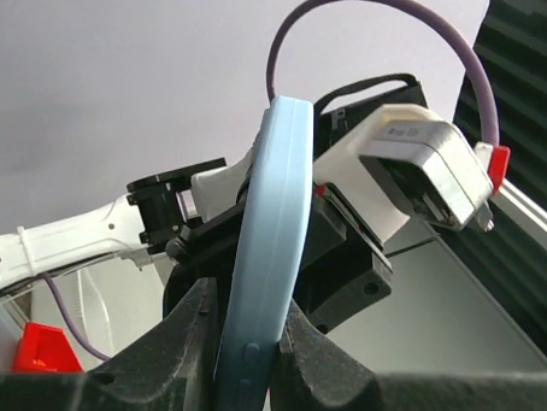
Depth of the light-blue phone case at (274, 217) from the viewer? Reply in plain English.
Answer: 10 cm or so.
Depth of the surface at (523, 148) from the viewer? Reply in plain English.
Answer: 241 cm or so.
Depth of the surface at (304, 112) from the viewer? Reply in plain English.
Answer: 12 cm or so.
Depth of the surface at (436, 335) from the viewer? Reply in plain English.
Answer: 294 cm or so.
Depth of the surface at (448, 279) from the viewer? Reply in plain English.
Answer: 322 cm or so.
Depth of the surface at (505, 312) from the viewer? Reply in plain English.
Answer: 293 cm or so.
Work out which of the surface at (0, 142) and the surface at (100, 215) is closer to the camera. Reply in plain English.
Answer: Looks like the surface at (100, 215).
